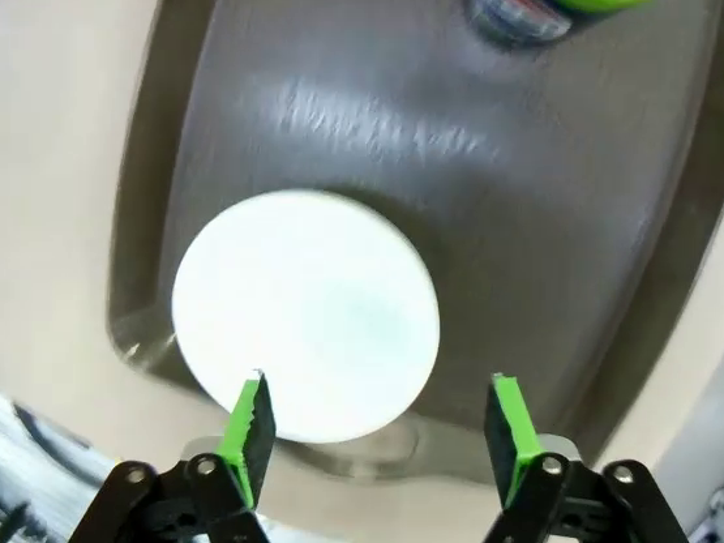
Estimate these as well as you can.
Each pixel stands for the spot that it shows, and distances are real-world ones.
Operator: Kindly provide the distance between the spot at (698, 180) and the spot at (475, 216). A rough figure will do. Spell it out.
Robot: Twelve centimetres
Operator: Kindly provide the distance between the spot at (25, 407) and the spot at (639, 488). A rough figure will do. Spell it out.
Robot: Forty-two centimetres
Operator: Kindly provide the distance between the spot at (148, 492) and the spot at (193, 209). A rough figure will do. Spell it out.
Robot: Eighteen centimetres
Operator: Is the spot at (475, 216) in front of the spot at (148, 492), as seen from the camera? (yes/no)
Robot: No
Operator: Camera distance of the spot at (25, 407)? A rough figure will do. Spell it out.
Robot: Thirty-two centimetres
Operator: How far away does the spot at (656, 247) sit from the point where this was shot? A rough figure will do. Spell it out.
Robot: Twenty-one centimetres
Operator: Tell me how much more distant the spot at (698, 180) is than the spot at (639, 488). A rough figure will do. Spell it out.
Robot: Eleven centimetres
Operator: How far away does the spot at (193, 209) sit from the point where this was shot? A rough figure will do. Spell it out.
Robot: Twenty-four centimetres
